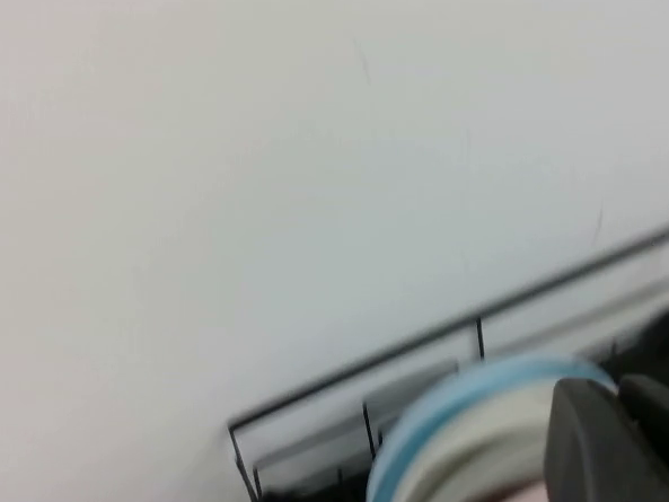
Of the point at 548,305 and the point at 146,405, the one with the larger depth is the point at 548,305.
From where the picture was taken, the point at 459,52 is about 43.3 cm away.
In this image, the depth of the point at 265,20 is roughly 38.0 cm.
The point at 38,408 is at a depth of 46.8 cm.
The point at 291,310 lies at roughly 50.3 cm from the camera.
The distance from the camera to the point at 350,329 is 53.5 cm.
